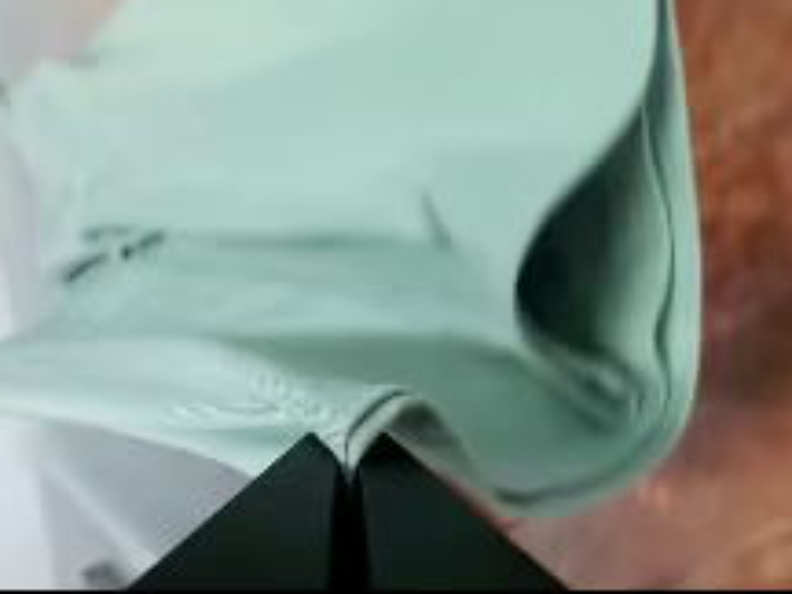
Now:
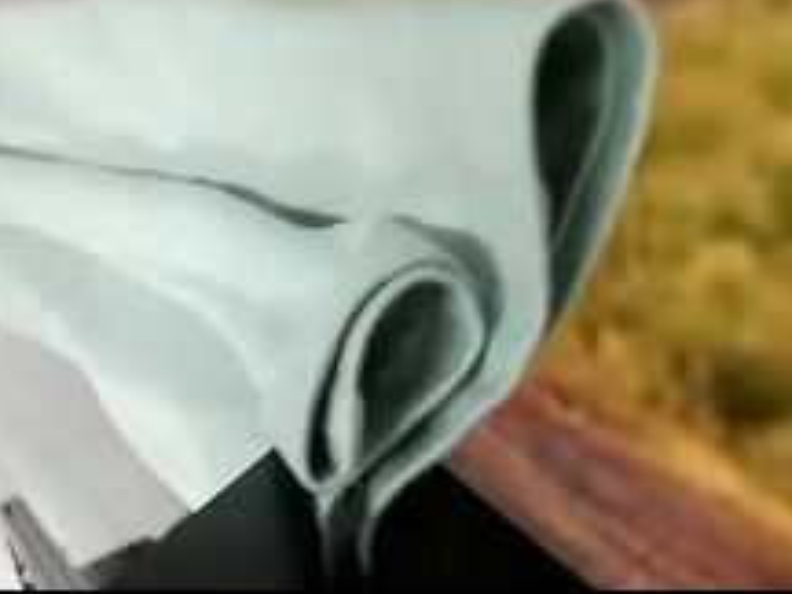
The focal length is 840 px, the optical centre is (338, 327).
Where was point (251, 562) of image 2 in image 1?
on the gripper
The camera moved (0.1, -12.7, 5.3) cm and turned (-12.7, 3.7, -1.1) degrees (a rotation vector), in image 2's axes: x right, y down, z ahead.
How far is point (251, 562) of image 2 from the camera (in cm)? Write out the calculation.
Match in image 1: it moves with the camera, so can't triangulate
Depth ≈ 12.8 cm
